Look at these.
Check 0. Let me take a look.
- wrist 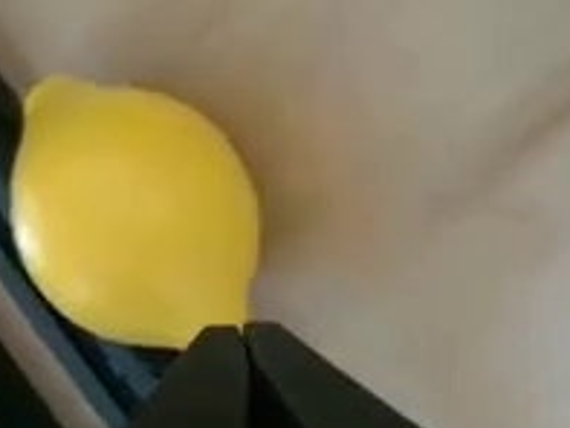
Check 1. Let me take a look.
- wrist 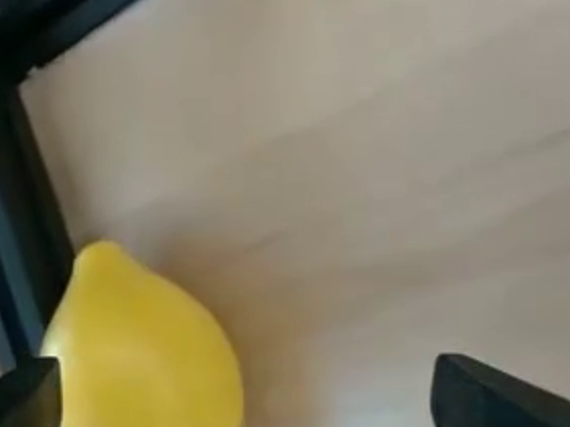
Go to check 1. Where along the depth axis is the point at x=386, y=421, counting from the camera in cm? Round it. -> Depth: 14 centimetres.
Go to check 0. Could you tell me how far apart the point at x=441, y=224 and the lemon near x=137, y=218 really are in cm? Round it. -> Just about 5 centimetres.
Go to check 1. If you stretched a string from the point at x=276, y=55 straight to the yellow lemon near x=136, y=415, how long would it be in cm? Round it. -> 8 centimetres
